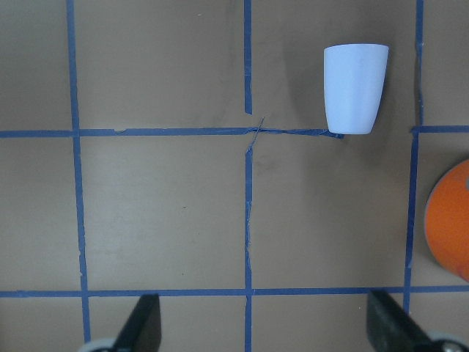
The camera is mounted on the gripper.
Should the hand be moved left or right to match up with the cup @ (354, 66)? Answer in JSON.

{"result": "right"}

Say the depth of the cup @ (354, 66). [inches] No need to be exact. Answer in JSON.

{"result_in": 16}

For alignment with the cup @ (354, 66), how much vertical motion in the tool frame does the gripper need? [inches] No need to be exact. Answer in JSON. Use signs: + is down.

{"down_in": -6}

